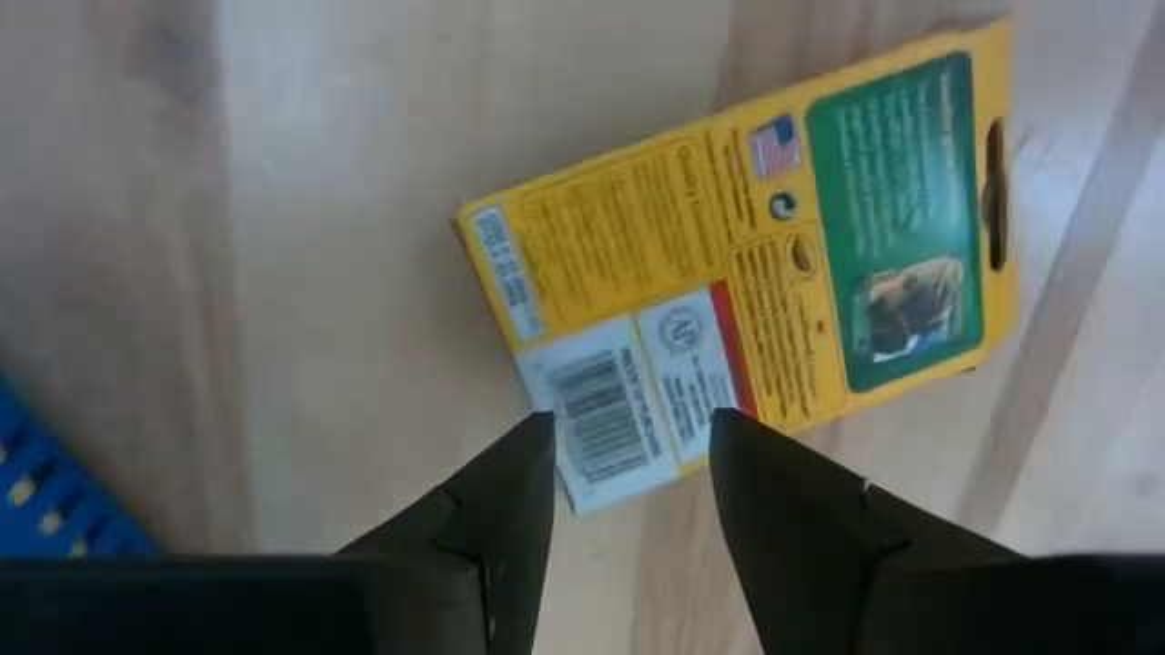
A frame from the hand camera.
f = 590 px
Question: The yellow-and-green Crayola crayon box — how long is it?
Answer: 10.3 cm.

